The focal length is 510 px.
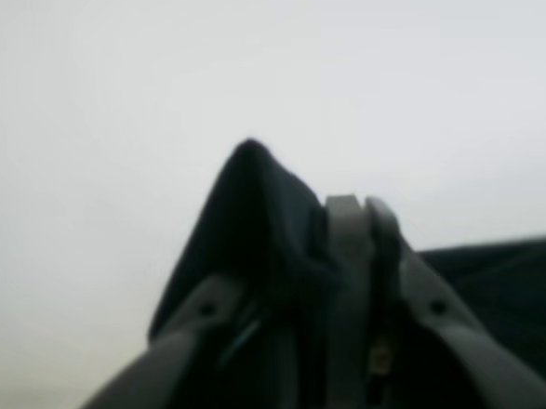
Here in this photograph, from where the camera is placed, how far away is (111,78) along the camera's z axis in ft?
1.602

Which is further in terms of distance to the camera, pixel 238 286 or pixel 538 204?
pixel 538 204

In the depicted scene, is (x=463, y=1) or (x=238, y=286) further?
(x=463, y=1)

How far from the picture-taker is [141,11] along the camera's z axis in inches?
18.31

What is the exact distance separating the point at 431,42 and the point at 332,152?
128 millimetres

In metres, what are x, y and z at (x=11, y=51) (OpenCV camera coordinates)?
(-0.227, -0.132, 0.490)

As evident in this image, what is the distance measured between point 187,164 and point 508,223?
318mm

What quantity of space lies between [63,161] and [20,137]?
4.3 cm

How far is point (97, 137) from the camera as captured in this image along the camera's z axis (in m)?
0.509

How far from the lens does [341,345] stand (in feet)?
0.325

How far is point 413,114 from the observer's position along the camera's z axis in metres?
0.457

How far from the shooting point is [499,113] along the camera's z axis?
0.444 meters

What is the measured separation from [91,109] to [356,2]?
25.8 centimetres

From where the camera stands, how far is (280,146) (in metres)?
0.487

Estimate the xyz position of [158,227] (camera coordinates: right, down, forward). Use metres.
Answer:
(-0.114, 0.025, 0.532)

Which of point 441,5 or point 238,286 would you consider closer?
point 238,286

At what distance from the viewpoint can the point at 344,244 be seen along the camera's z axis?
0.104m

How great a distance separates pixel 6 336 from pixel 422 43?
549mm

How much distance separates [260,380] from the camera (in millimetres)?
91

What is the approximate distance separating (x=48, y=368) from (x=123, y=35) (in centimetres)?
39.4

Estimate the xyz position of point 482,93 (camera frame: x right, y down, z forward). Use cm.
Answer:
(18.6, -9.8, 44.2)
